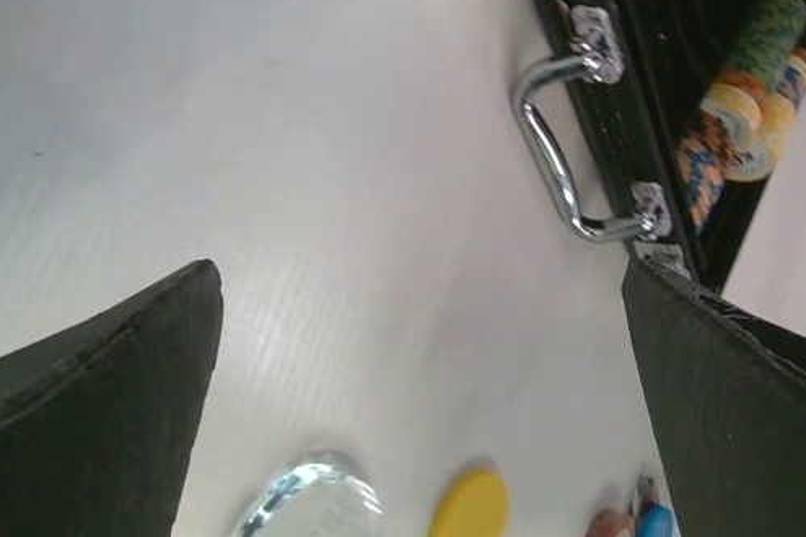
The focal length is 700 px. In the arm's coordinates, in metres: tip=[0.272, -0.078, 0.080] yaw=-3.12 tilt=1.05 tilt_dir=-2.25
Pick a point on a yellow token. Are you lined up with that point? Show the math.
Yellow token: pixel (471, 511)
Going straight down, the gripper lands at: (230, 227)
Offset right in the image ≈ 0.109 m
Offset up in the image ≈ -0.142 m
Image right, in the arm's axes = (cos(yaw), sin(yaw)) = (cos(-3.12), sin(-3.12)) = (-1.000, -0.022)
Image up, in the arm's axes = (-sin(yaw), cos(yaw)) = (0.022, -1.000)
Move = offset right × image right + offset up × image up = 0.109 × (-1.000, -0.022) + (-0.142) × (0.022, -1.000) = (-0.112, 0.140) m
Goal = tip + move = (0.272, -0.078) + (-0.112, 0.140) = (0.160, 0.062) m
Distance to move = √((-0.112)² + 0.140²) = 0.179 m
Lined up (within 0.02 m)? 0.179 ≥ 0.02, so no
